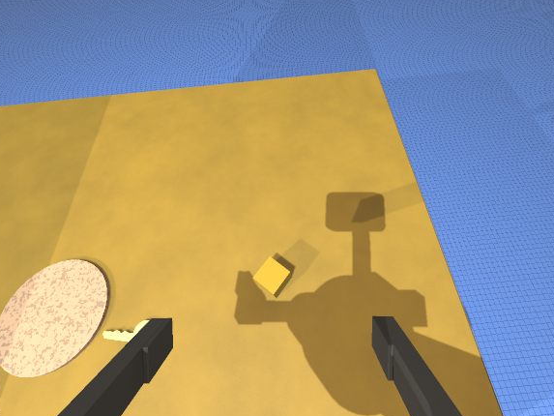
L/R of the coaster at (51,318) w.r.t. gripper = Left
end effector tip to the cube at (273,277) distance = 3.5 inches
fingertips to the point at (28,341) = 9.4 inches
